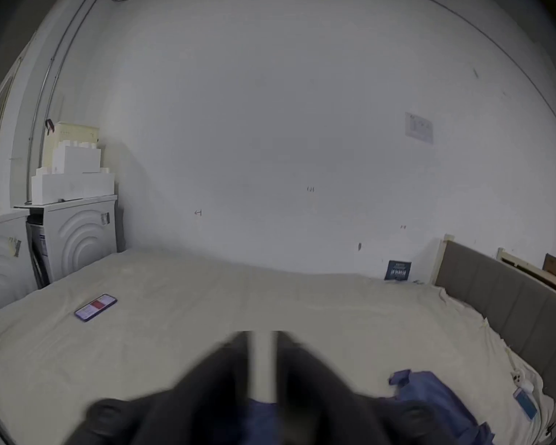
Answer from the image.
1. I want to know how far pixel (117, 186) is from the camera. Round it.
120 cm.
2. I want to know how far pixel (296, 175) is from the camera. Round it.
114 cm.
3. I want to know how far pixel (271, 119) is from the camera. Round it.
110 cm.
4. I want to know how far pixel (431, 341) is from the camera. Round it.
53 cm.
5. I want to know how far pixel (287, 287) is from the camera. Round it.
91 cm.
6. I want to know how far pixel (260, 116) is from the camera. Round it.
110 cm.
